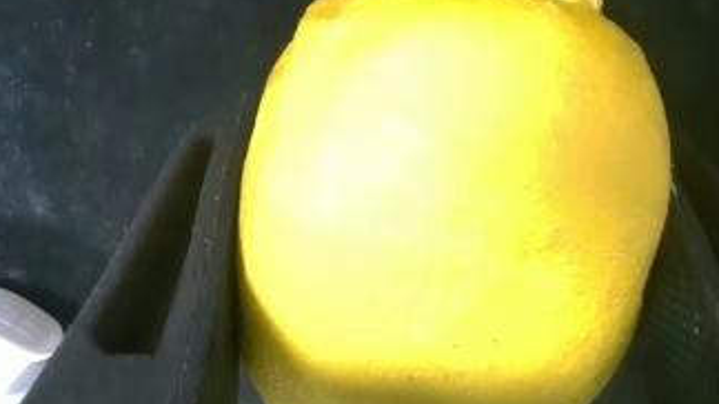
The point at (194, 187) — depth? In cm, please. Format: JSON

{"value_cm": 11.2}

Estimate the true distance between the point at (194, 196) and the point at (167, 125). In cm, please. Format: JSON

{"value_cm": 2.8}

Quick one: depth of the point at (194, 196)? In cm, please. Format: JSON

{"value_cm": 11.1}

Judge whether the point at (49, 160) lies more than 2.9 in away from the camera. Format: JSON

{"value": true}

